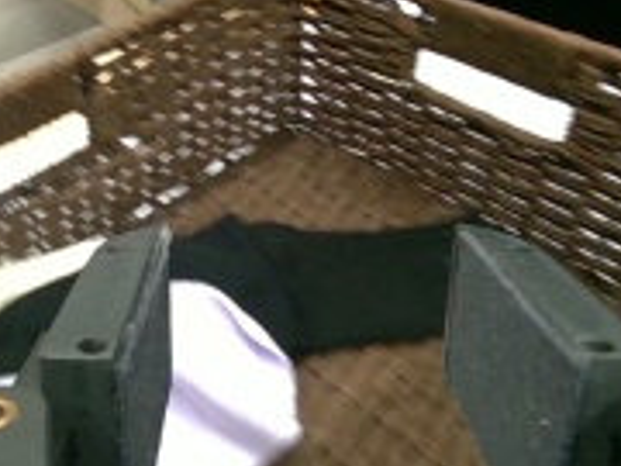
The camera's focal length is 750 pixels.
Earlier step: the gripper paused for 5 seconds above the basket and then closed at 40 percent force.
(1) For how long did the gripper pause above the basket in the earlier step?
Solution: The gripper paused for 5 seconds.
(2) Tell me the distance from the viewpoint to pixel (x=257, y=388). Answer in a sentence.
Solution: The distance between the camera and pixel (x=257, y=388) comes out to 31.0cm.
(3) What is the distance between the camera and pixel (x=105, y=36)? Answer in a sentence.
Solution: Along the camera's viewing axis, pixel (x=105, y=36) is 34.3cm out.
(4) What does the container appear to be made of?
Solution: It appears to be made of a woven wicker-like material.
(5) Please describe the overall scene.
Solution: The view looks into a brown woven basket with openings in its sides. Dark and pale pieces of fabric lie at the bottom, and two dark gripper jaws are visible in the foreground.
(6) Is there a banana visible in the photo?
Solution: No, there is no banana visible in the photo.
